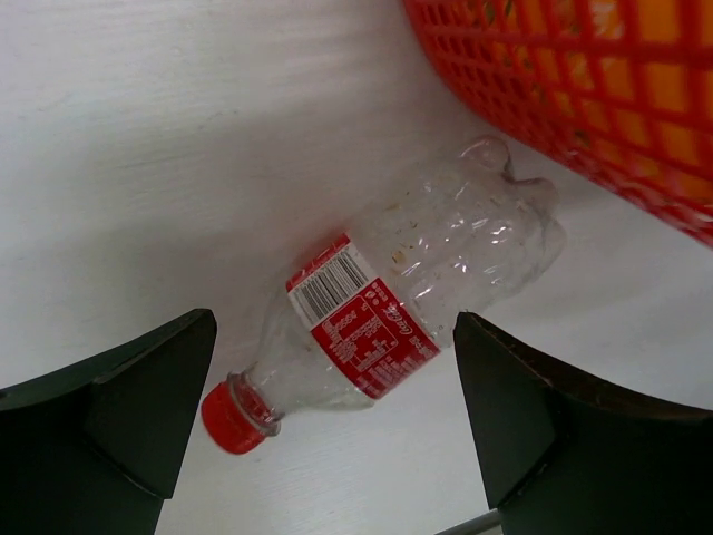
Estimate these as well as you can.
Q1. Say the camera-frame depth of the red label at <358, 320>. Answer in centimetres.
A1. Approximately 15cm

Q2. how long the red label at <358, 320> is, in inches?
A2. Approximately 2in

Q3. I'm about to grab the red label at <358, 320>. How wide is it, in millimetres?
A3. Approximately 31mm

